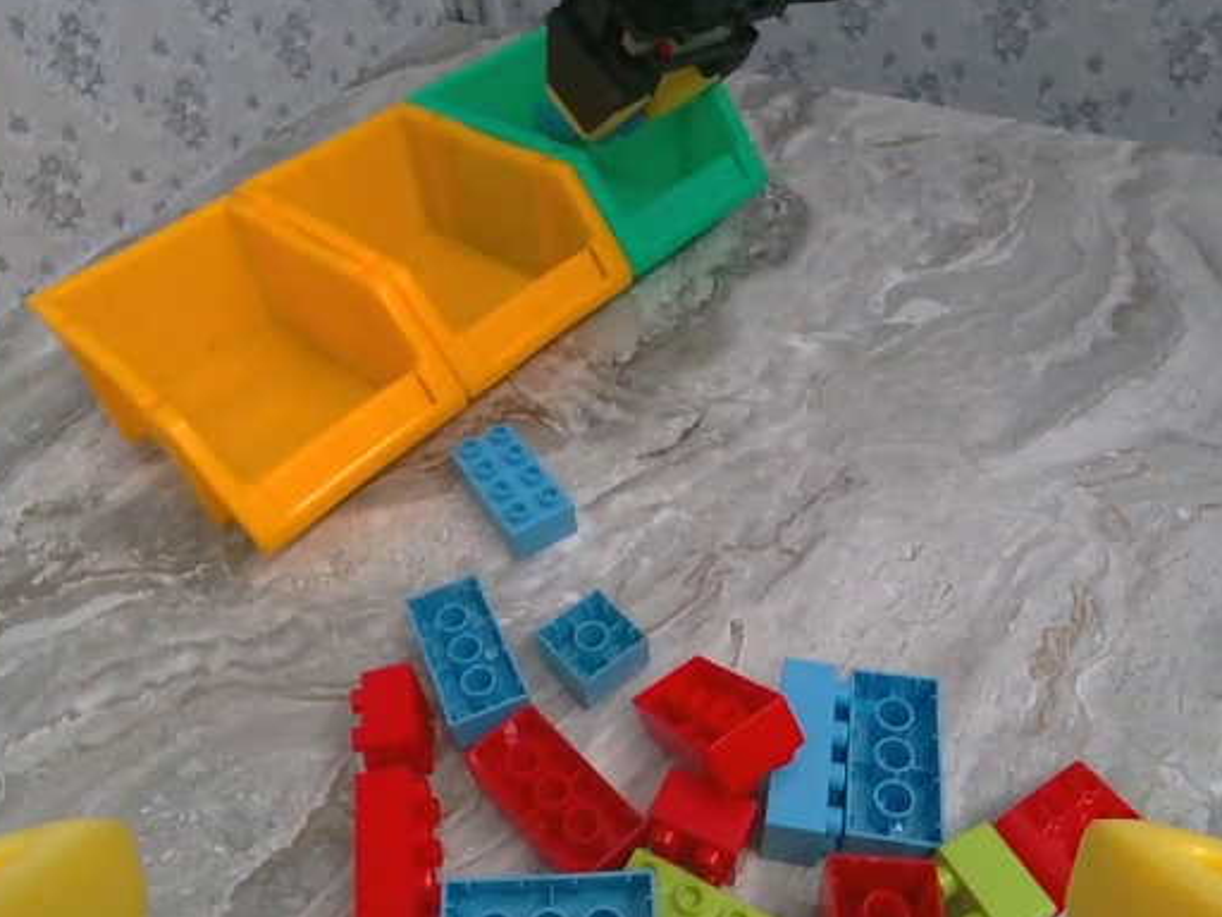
camera to the long blue brick at pixel <803, 808> distance pls
A: 30.3 centimetres
B: 17.9 centimetres
C: 51.1 centimetres
A
Would the small blue brick at pixel <521, 500> make it through a 5 centimetres-wide passage?
A: No
B: Yes
B
Not the pixel distance, the real one: how far is the long blue brick at pixel <803, 808> from the small blue brick at pixel <521, 500>?
A: 18.0 centimetres
B: 34.7 centimetres
A
